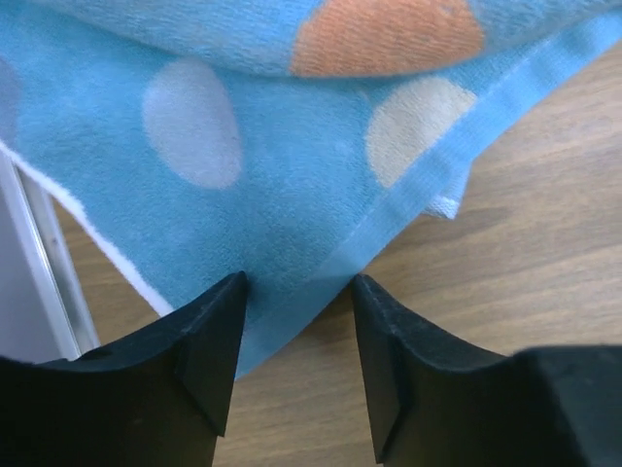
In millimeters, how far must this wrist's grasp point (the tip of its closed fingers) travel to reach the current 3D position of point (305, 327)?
20

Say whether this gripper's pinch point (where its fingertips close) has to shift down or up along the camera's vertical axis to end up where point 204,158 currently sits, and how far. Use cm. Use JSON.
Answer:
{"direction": "up", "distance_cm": 4.6}

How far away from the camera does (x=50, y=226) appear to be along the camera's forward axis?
0.536ft

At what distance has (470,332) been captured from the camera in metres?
0.15

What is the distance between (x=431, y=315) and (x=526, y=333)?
38 mm

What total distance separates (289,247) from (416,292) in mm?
53

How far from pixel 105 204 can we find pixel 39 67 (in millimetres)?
54

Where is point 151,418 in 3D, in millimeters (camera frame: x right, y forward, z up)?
(-28, 65, -31)

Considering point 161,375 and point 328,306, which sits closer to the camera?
point 161,375

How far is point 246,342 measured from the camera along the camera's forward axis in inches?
6.12

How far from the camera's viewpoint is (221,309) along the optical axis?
0.361 ft

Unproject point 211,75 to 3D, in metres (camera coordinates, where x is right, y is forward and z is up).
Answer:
(-0.036, 0.133, 0.057)

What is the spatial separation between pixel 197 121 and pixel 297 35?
0.05 m

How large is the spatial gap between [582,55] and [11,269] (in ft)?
0.80

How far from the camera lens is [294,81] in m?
0.13

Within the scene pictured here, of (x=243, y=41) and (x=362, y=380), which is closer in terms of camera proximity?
(x=243, y=41)

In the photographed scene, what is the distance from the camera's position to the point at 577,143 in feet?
0.44

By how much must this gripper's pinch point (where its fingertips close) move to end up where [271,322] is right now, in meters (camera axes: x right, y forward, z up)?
(-0.011, 0.003, -0.017)

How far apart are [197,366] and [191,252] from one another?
6.9cm

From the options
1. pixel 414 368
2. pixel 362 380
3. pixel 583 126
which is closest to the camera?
pixel 414 368

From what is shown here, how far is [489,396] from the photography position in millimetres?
41

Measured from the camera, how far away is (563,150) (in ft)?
0.45

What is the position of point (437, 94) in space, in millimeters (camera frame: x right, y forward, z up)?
(42, 129, 49)

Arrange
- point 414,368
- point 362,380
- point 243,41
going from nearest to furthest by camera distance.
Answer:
point 414,368, point 243,41, point 362,380

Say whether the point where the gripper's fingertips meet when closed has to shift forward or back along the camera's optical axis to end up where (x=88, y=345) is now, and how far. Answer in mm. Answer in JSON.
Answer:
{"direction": "forward", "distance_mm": 23}

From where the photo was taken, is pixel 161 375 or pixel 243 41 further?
pixel 243 41

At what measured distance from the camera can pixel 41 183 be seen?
0.15 metres
